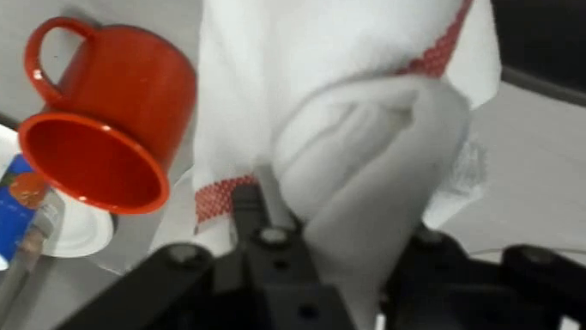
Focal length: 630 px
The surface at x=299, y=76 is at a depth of 140 mm.
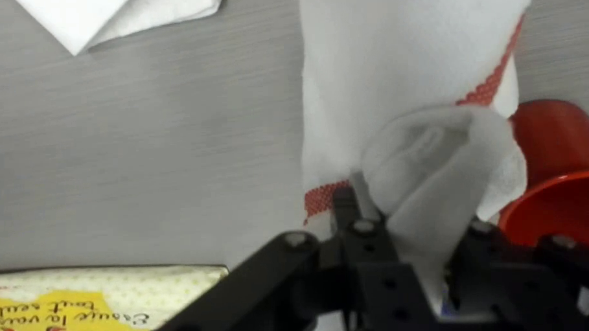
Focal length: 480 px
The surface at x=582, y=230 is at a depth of 327 mm.
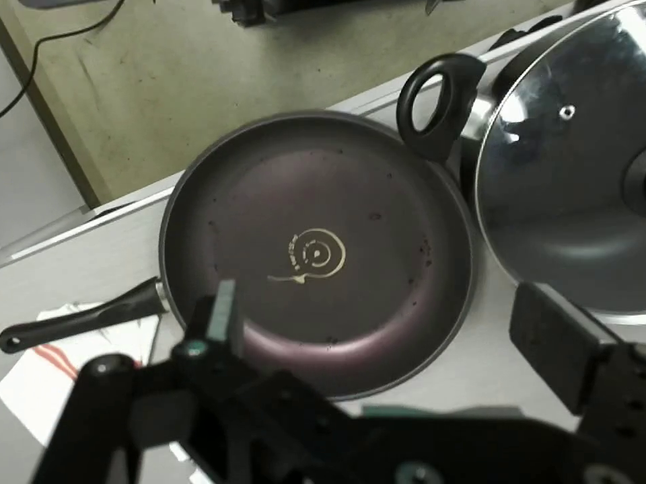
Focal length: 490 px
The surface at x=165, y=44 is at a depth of 1334 mm.
